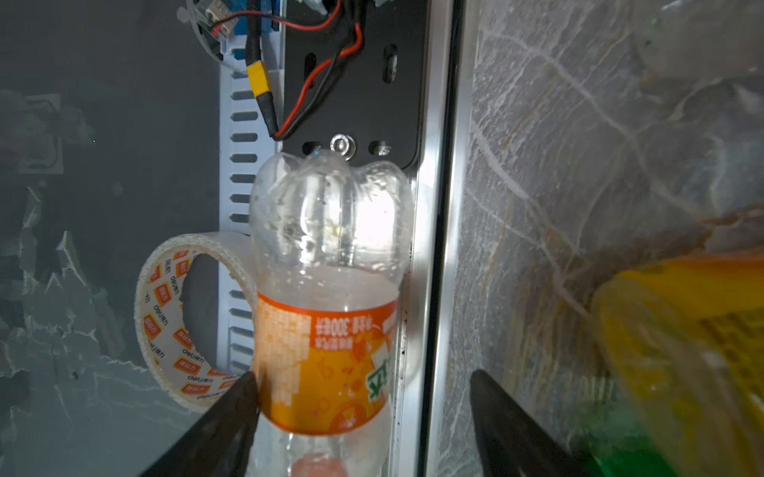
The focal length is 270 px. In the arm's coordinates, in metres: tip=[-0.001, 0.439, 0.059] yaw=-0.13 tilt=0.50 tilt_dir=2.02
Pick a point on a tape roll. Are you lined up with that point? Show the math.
Tape roll: at (194, 383)
Spot straight below the gripper: (360, 386)
Offset right in the image ≈ -0.111 m
Offset up in the image ≈ -0.035 m
Image right, in the arm's axes = (cos(yaw), sin(yaw)) = (cos(-0.13), sin(-0.13)) = (0.992, -0.130)
Image up, in the arm's axes = (-sin(yaw), cos(yaw)) = (0.130, 0.992)
Move = offset right × image right + offset up × image up = -0.111 × (0.992, -0.130) + (-0.035) × (0.130, 0.992) = (-0.115, -0.020) m
New position = tip + move = (-0.001, 0.439) + (-0.115, -0.020) = (-0.116, 0.419) m
Distance to move = √((-0.115)² + (-0.020)²) = 0.117 m
Lined up (within 0.02 m)? 0.117 ≥ 0.02, so no
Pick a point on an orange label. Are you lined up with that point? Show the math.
Orange label: at (322, 353)
Spot straight below the gripper: (360, 386)
Offset right in the image ≈ -0.010 m
Offset up in the image ≈ 0.015 m
Image right, in the arm's axes = (cos(yaw), sin(yaw)) = (cos(-0.13), sin(-0.13)) = (0.992, -0.130)
Image up, in the arm's axes = (-sin(yaw), cos(yaw)) = (0.130, 0.992)
Move = offset right × image right + offset up × image up = -0.010 × (0.992, -0.130) + 0.015 × (0.130, 0.992) = (-0.008, 0.016) m
New position = tip + move = (-0.001, 0.439) + (-0.008, 0.016) = (-0.009, 0.455) m
Distance to move = √((-0.008)² + 0.016²) = 0.018 m
Lined up (within 0.02 m)? 0.018 < 0.02, so yes
